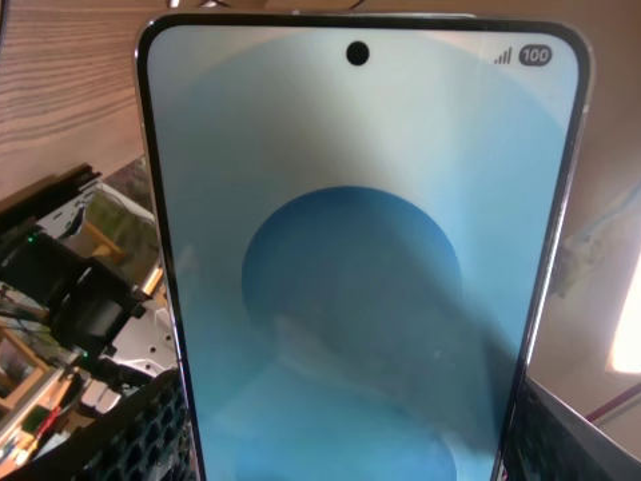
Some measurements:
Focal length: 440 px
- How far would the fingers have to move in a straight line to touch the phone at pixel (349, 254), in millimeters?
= 37
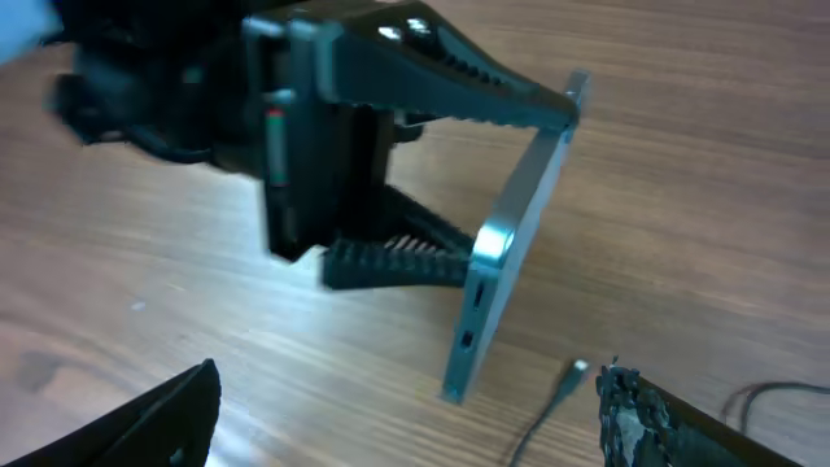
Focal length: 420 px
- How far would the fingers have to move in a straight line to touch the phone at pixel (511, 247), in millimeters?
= 39
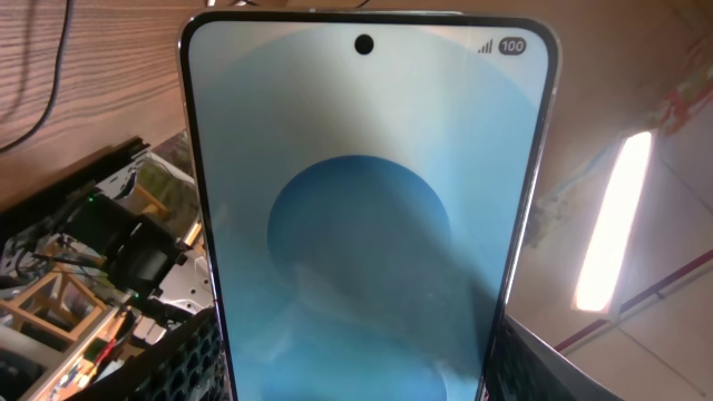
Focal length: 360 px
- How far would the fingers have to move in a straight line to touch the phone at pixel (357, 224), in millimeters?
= 34
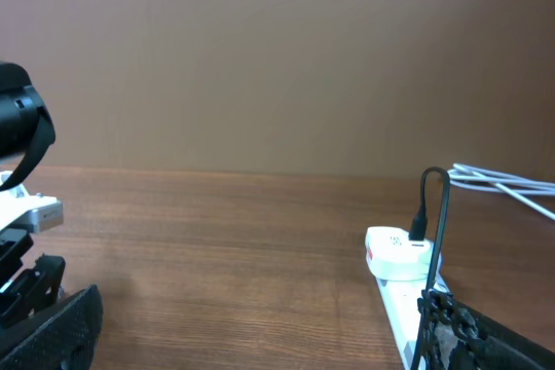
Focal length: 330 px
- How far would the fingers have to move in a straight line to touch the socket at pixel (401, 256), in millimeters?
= 282
